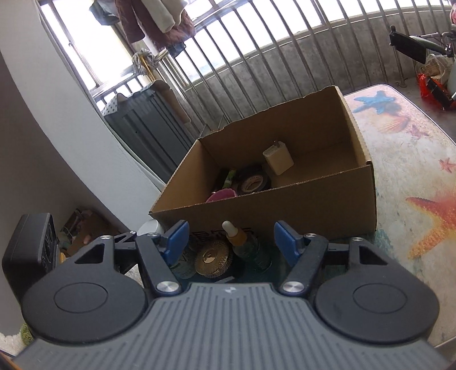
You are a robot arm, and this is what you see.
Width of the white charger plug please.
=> 4.6 centimeters
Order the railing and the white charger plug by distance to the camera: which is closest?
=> the white charger plug
